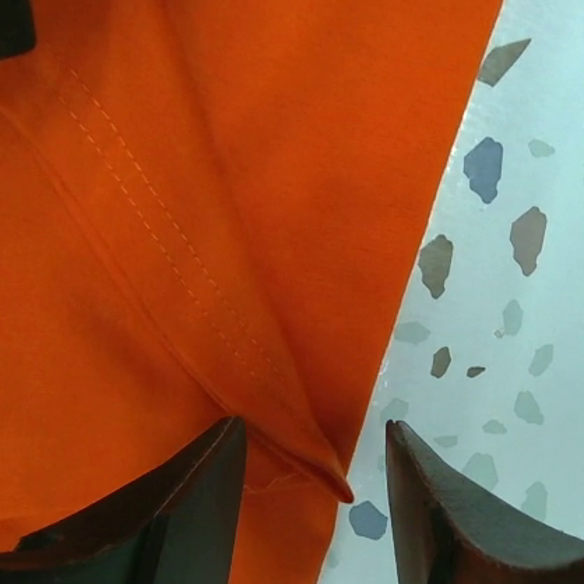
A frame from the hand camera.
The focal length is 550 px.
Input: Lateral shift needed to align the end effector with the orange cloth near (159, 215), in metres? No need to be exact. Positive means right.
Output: -0.04
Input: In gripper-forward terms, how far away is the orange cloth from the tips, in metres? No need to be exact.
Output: 0.04
